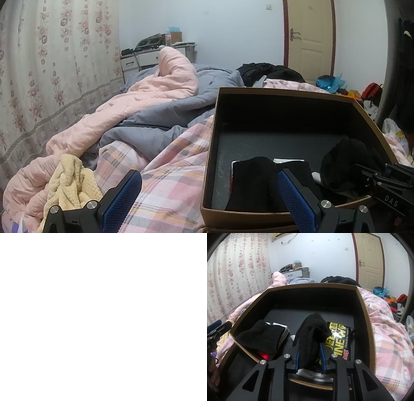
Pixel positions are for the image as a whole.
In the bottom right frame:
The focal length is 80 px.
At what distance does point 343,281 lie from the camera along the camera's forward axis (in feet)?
2.896

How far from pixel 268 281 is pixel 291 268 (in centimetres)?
75.7

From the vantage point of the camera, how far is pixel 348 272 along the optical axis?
178.3 cm

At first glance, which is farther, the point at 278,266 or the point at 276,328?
the point at 278,266

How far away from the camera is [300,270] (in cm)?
171.7

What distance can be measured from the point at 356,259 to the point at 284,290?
238.5 centimetres

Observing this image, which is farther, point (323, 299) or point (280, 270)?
point (280, 270)

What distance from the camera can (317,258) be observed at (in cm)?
175.5

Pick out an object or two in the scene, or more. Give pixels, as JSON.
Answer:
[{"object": "cardboard box", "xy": [364, 315]}]

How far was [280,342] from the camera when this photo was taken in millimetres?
216

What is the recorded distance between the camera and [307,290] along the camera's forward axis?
27.9 centimetres

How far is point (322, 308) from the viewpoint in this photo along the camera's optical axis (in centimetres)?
30.1

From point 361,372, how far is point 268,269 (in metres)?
2.712

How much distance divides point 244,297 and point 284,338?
184.7cm

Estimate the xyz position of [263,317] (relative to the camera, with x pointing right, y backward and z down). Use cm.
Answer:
(-22.0, -33.3, -1.9)

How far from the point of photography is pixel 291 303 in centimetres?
34.6

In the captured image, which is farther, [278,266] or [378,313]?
[278,266]

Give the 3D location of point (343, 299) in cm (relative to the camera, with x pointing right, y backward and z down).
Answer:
(11.9, -26.3, -7.8)
